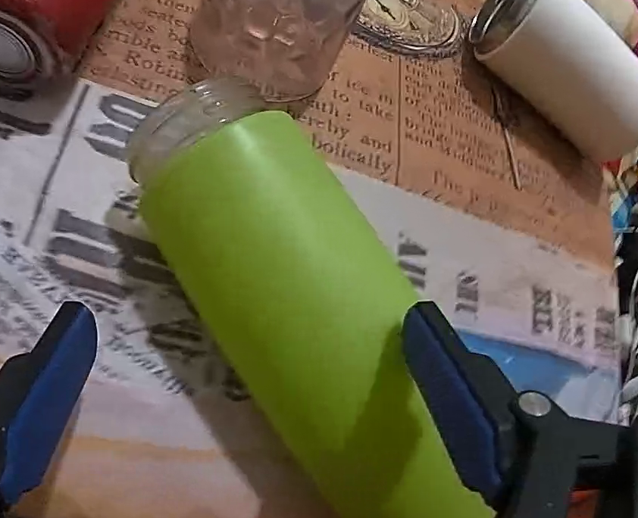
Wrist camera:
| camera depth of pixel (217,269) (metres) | 0.127 |
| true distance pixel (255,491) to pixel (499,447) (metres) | 0.111 |
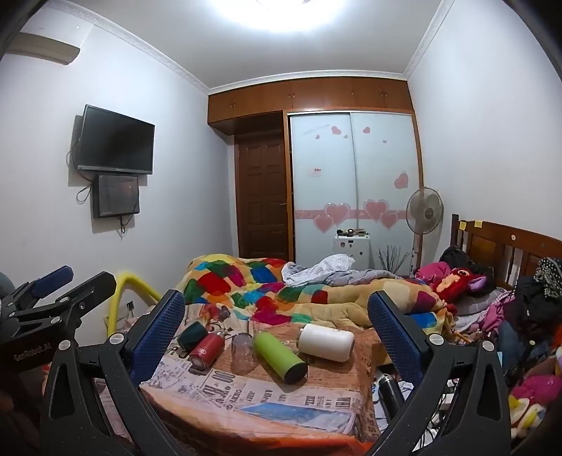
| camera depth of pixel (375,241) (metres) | 2.211 |
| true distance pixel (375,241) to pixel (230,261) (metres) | 1.647 |
